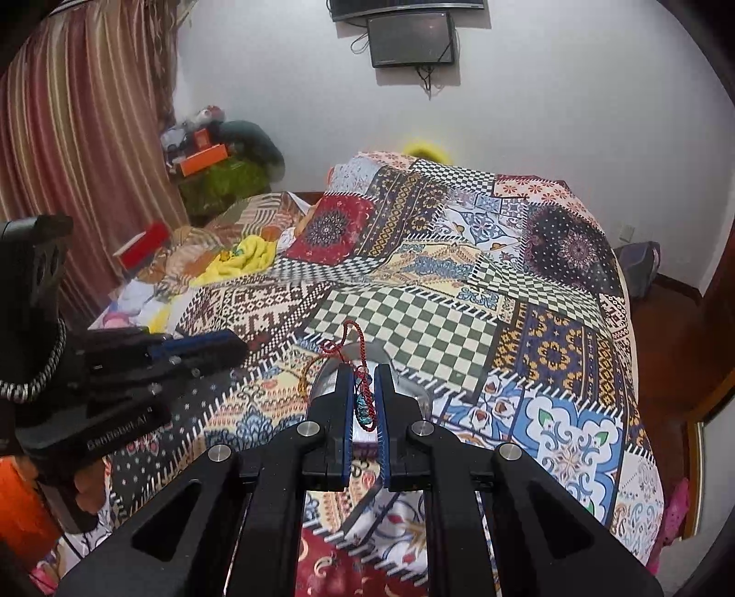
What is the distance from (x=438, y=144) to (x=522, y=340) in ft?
4.206

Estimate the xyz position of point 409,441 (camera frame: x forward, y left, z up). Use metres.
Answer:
(0.076, -0.015, -0.041)

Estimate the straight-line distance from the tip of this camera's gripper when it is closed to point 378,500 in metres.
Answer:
0.115

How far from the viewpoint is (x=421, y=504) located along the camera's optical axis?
0.537 ft

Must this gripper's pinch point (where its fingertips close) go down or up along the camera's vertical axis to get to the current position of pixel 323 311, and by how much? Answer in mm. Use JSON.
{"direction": "up", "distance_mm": 27}

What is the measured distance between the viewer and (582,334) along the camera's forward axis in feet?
0.877

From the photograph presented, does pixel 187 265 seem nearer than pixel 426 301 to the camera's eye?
No

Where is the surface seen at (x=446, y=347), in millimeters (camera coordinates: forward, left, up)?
(279, -91, -45)

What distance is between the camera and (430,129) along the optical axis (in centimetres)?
118.3

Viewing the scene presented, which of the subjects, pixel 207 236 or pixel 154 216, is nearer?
pixel 207 236

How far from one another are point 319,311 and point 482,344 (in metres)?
0.195

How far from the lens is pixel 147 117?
1.166 meters

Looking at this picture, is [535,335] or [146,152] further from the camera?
[146,152]

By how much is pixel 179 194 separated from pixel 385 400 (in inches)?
77.99

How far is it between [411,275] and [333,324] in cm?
13.7

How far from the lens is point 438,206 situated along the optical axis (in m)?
0.579

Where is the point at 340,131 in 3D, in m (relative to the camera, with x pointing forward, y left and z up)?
(1.357, 0.098, 0.951)

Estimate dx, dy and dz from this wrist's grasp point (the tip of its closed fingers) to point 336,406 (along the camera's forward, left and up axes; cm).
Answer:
(-4.0, 0.8, 0.3)

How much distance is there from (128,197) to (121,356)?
186.4 cm

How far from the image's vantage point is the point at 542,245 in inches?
20.29

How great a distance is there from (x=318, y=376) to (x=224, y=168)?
1.571 m

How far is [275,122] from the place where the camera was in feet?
4.708

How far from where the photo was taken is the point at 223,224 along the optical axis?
1090 millimetres

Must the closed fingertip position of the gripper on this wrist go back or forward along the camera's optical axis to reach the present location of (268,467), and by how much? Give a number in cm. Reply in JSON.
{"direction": "back", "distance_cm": 6.7}

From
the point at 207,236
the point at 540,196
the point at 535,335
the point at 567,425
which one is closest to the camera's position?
the point at 567,425

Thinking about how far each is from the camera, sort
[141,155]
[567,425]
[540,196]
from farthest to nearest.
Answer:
[141,155]
[540,196]
[567,425]

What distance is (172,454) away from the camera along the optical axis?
21.1 cm
